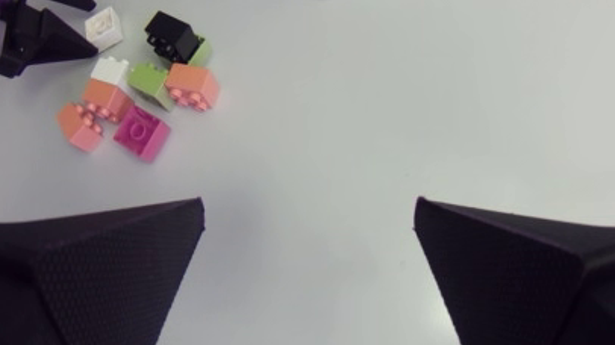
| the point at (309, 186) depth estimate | 24 cm |
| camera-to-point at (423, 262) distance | 23 cm |
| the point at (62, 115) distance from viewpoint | 23 cm |
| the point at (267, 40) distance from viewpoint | 27 cm |
